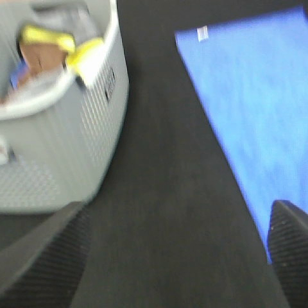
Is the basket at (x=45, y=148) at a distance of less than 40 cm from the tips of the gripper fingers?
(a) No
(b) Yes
(b)
